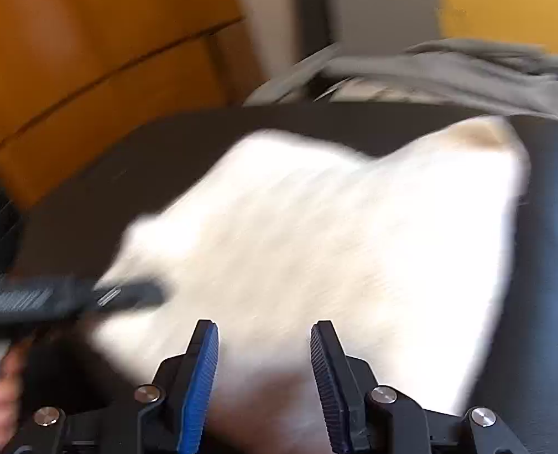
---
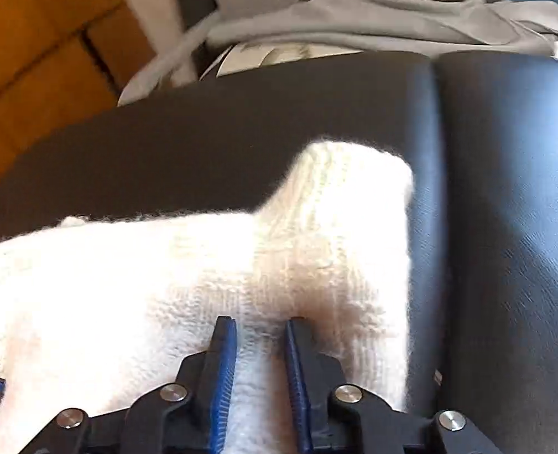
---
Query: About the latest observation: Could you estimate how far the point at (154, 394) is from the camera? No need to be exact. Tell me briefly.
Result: 7 cm from the camera.
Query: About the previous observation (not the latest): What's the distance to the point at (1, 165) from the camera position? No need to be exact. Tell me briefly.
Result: Close to 71 cm.
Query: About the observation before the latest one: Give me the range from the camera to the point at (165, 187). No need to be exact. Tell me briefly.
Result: 48 cm, roughly.
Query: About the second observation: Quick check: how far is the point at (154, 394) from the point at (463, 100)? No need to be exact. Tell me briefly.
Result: Roughly 27 cm.
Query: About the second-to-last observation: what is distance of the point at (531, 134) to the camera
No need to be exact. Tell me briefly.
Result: It's roughly 35 cm from the lens.
